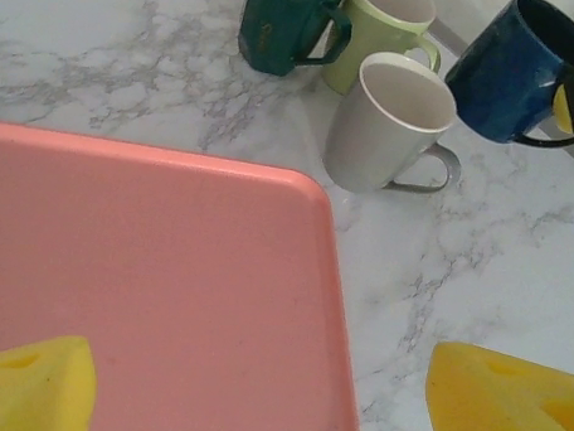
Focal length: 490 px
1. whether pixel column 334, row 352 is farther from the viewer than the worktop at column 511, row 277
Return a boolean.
false
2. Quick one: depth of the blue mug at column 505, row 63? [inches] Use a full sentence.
The estimated depth of the blue mug at column 505, row 63 from the camera is 14.7 inches.
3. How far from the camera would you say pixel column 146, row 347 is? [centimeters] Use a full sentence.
Pixel column 146, row 347 lies at roughly 30.8 centimeters from the camera.
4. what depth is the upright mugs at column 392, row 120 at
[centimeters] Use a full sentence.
The distance from the camera to the upright mugs at column 392, row 120 is 35.2 centimeters.
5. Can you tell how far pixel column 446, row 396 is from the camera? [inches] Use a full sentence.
Looking through the camera, pixel column 446, row 396 is about 3.5 inches away.
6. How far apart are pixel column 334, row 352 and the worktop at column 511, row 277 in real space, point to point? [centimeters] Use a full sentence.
The distance of pixel column 334, row 352 from the worktop at column 511, row 277 is about 20.0 centimeters.
